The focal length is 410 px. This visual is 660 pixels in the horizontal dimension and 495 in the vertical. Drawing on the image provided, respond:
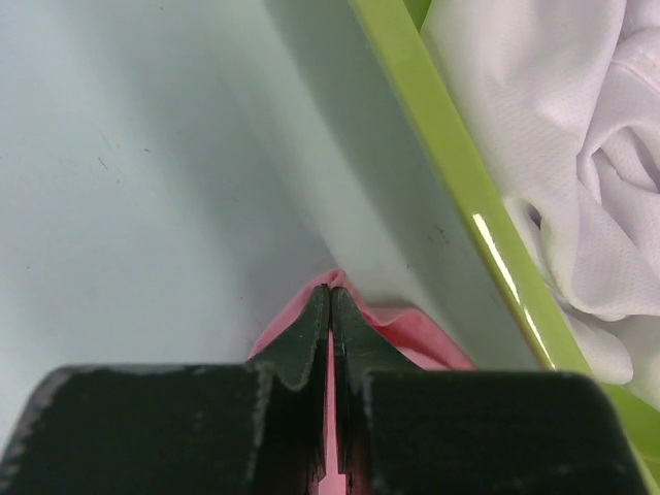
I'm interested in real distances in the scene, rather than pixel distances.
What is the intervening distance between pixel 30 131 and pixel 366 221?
0.143m

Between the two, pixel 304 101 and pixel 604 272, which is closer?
pixel 604 272

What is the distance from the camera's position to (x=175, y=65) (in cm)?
16.1

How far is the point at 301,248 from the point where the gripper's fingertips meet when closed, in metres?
0.028

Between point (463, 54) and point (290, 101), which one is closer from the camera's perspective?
point (463, 54)

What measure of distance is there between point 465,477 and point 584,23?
0.139m

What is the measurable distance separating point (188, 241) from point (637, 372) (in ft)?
0.560

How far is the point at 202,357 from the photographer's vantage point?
0.174 meters

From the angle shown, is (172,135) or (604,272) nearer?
(604,272)

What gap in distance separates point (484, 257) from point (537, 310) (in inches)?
0.66

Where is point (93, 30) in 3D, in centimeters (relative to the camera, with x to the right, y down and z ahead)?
(-9.7, -8.8, 15.9)

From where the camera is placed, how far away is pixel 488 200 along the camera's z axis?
0.085m

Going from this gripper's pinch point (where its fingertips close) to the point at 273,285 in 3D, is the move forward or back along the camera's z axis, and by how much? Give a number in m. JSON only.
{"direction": "forward", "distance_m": 0.020}

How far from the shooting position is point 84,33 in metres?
0.160

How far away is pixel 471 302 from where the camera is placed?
169 millimetres

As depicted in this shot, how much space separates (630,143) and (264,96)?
0.419 feet

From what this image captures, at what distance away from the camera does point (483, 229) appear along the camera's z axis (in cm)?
8.6

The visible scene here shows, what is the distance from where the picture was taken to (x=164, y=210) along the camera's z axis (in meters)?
0.167

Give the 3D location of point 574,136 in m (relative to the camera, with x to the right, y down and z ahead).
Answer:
(0.063, -0.030, 0.105)

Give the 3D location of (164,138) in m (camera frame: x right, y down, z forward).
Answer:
(-0.070, -0.046, 0.164)

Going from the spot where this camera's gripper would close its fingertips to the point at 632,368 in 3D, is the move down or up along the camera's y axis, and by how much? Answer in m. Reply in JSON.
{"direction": "down", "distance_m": 0.022}

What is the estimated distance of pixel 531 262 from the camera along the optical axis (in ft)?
0.285

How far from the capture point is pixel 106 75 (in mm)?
161

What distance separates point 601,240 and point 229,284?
13.4 centimetres

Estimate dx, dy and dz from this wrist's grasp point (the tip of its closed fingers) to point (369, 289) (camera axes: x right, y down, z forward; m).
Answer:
(0.016, -0.001, 0.020)
